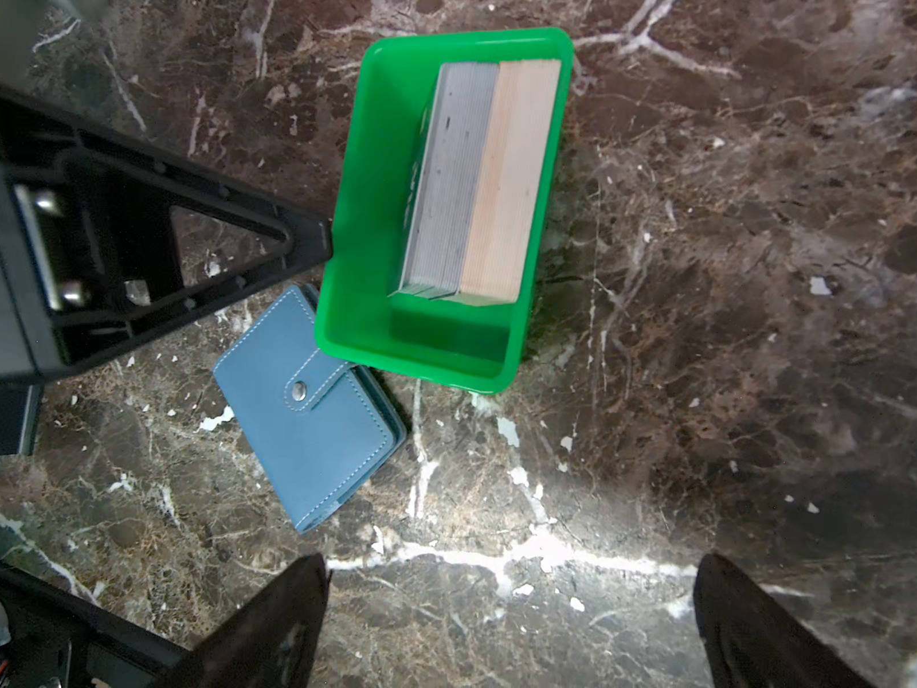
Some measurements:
Looking at this photo, what's the depth of the green tray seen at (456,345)? Answer in a sentence.
=> Along the camera's viewing axis, the green tray is 19.5 cm out.
How far must you still advance to be level with the slate-blue card holder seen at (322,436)? Answer in a sentence.
=> Only counting the approach direction, the slate-blue card holder is forward of the fingertip plane by 10.1 cm.
From the jaws, how far left or right is the green tray? Answer in a sentence.
=> The left-right offset of the green tray with respect to the end effector is 2.4 cm to the left.
Where does the slate-blue card holder sit laterally compared with the fingertips? Answer in a sentence.
=> Centering the tool tip on the slate-blue card holder calls for a sideways translation of 9.4 cm to the left.
